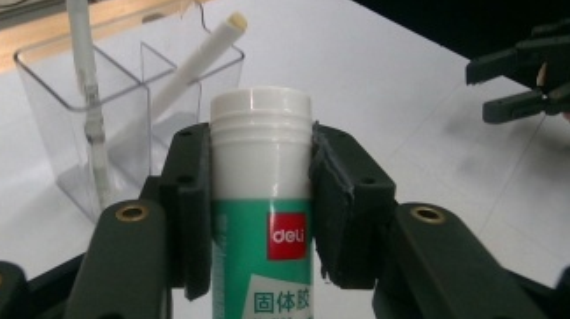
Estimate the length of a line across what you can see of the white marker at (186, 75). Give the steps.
Actual size: about 7.2 cm
Edge pixels: (151, 112), (243, 16)
Apparent size = sqrt((243 - 151)^2 + (112 - 16)^2) = 133 px
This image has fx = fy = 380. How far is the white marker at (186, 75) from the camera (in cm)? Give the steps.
Depth = focal length * actual size / apparent size = 380 * 7.2 / 133 = 20.6 cm
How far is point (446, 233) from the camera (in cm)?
7.2
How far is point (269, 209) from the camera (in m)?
0.095
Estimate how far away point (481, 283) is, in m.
0.061
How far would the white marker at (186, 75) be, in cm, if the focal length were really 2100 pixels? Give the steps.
Depth = focal length * actual size / apparent size = 2100 * 7.2 / 133 = 113.7 cm
